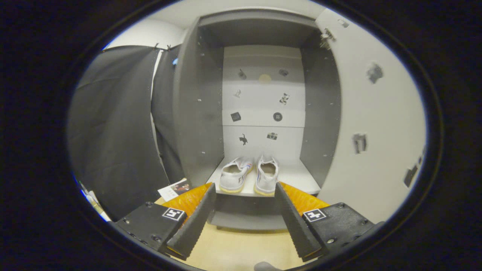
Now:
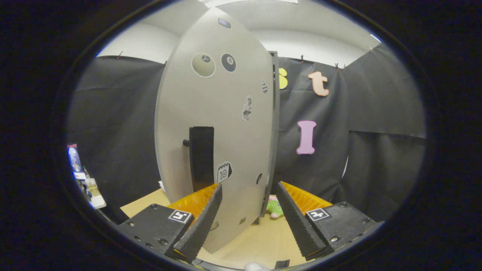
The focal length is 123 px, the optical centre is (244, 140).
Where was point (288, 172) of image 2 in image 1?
hidden
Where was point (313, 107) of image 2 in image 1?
hidden
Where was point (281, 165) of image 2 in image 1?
hidden
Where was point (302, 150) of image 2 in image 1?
hidden
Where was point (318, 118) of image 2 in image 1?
hidden
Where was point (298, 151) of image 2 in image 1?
hidden
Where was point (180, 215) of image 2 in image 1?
on the gripper
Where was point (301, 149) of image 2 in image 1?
hidden
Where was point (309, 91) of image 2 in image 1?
hidden
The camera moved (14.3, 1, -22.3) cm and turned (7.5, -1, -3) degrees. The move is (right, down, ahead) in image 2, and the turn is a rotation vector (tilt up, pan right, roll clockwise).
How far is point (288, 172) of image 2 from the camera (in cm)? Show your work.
In image 1: hidden, so can't triangulate
Estimated depth ≈ 96.1 cm
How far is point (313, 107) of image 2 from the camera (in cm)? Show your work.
In image 1: hidden, so can't triangulate
Estimated depth ≈ 86.9 cm
